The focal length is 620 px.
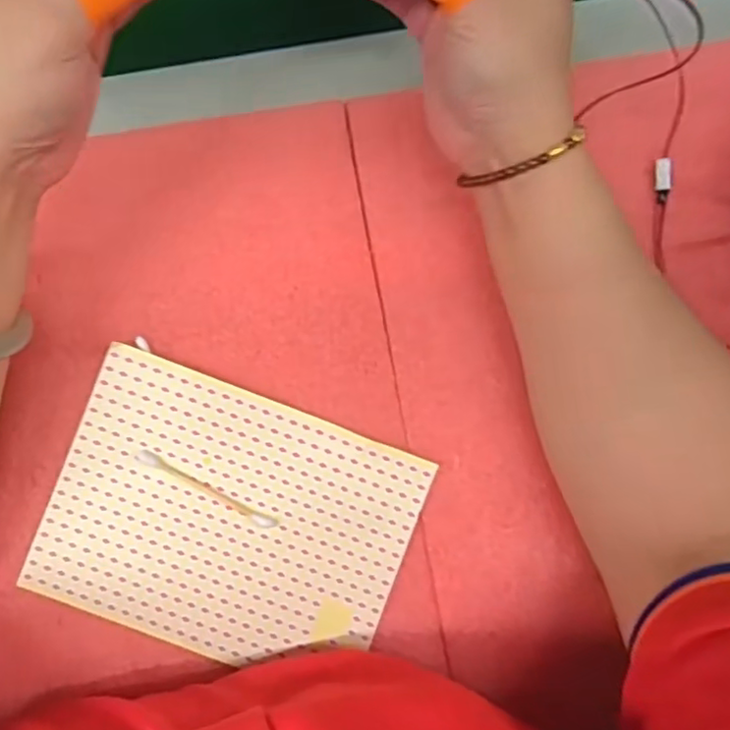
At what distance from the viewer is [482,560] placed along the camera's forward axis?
0.323 metres

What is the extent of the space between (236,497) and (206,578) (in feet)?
0.136

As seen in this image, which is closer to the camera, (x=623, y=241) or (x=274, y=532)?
(x=623, y=241)

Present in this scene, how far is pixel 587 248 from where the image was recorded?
0.273m

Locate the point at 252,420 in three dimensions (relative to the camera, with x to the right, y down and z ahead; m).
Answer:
(-0.056, 0.026, 0.300)

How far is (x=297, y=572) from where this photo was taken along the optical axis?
1.008 feet

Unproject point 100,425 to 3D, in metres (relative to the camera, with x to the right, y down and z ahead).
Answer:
(-0.127, 0.029, 0.284)

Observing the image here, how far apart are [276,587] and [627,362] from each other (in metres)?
0.189

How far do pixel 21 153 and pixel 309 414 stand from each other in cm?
17.3

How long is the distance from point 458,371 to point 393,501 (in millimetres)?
72

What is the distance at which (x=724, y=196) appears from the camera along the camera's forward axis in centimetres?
34.3

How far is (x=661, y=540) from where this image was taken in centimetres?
28.5

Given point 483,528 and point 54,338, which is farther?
point 483,528

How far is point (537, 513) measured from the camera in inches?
13.08

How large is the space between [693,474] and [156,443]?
9.18 inches

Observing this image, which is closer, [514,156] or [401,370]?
[514,156]

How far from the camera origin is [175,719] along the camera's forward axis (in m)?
0.243

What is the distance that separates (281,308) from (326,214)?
0.175 ft

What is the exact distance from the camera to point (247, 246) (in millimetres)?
305

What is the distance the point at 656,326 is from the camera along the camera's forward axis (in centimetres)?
28.4

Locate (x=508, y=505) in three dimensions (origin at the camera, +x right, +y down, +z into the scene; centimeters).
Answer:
(6.8, 6.9, 32.8)

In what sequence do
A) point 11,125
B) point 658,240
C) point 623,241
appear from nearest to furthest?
point 11,125 < point 623,241 < point 658,240

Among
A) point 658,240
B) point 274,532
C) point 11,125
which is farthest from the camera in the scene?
point 658,240
